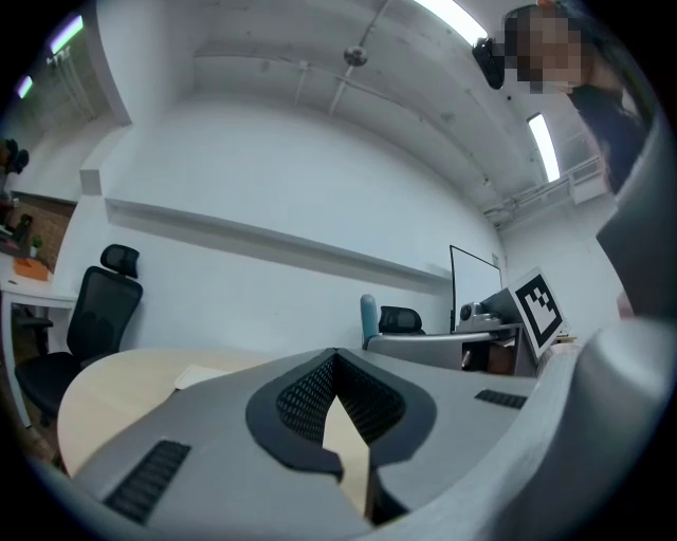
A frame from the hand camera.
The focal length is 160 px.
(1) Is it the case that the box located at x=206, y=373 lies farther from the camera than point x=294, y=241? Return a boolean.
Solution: False
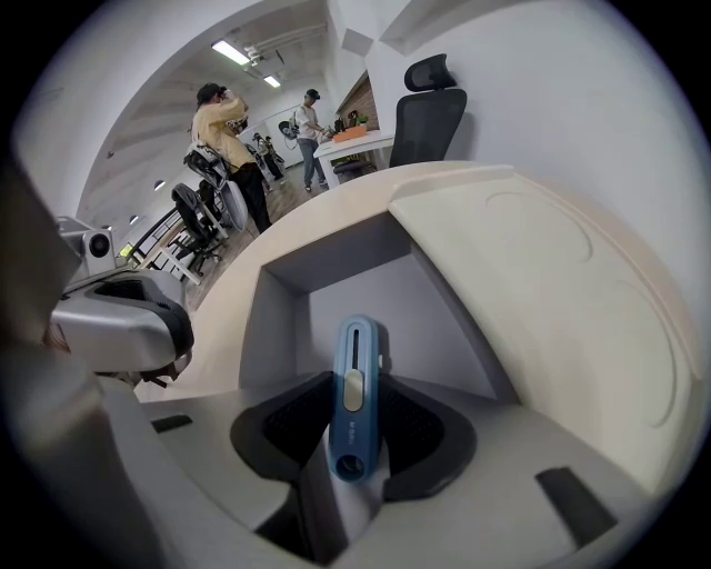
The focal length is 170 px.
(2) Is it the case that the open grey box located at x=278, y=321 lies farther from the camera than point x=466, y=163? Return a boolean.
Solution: False
